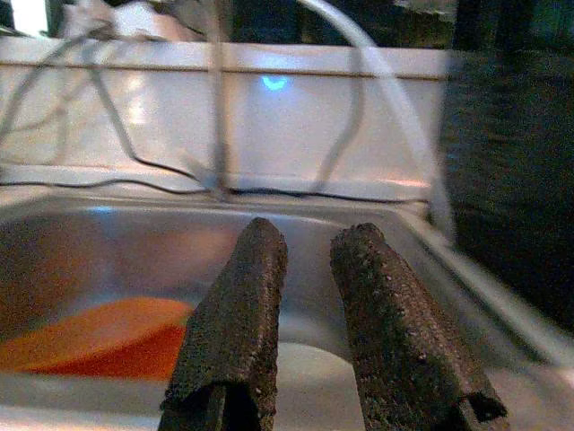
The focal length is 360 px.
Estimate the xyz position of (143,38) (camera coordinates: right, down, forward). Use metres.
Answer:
(-0.209, -0.255, 0.518)

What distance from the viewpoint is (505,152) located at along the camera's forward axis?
32.3 cm

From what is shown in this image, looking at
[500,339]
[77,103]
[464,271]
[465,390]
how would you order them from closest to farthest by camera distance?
[465,390], [500,339], [464,271], [77,103]

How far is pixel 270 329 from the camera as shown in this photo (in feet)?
0.209

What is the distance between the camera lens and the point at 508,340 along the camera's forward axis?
230mm

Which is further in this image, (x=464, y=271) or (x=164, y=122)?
(x=164, y=122)

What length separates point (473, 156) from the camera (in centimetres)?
37.0

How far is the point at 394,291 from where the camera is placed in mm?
70

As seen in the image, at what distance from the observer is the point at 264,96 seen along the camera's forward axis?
556mm

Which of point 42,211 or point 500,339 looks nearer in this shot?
point 500,339

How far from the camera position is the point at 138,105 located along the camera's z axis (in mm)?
567

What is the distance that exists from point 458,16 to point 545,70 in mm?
169

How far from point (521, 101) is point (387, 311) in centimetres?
32.2

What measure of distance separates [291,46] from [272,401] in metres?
0.523

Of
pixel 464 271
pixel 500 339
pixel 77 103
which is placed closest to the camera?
pixel 500 339

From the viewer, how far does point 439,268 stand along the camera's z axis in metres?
0.349

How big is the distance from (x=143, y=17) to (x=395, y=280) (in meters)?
0.563

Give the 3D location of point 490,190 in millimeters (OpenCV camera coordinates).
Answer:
(198, -21, 343)

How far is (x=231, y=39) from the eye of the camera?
0.572 metres

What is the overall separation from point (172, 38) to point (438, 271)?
18.87 inches

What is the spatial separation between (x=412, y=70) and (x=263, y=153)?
10.03 inches

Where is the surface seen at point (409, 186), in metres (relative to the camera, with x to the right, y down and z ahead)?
(0.197, -0.041, 0.568)

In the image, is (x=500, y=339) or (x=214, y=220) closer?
(x=500, y=339)
